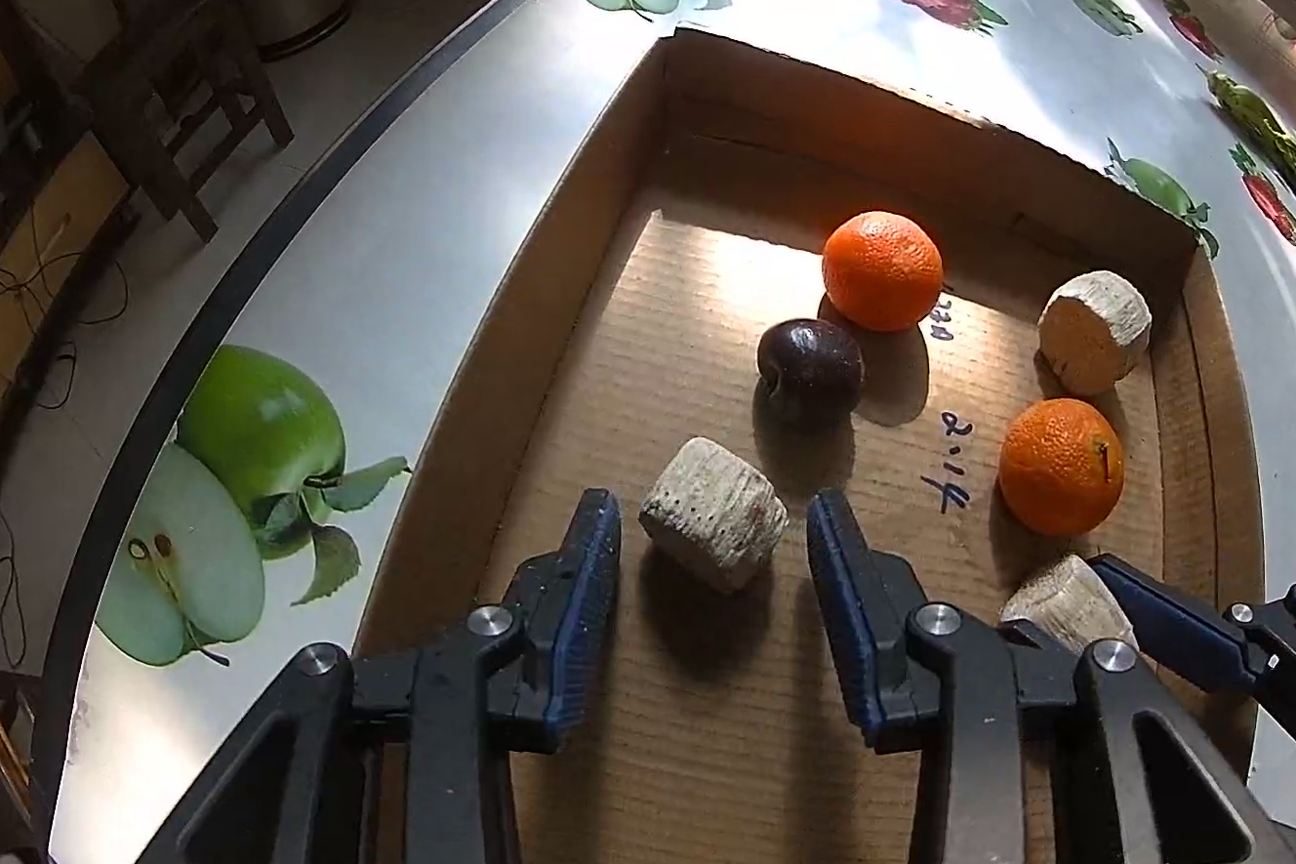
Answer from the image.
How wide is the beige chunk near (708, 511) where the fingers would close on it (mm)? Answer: 26mm wide.
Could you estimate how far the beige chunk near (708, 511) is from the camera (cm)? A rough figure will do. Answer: The beige chunk near (708, 511) sits about 11cm away.
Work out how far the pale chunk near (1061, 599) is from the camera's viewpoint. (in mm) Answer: About 108mm from the camera.
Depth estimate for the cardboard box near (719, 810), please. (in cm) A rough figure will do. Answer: Estimated at 10cm.
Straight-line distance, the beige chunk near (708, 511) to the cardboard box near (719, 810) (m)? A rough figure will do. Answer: 0.07m
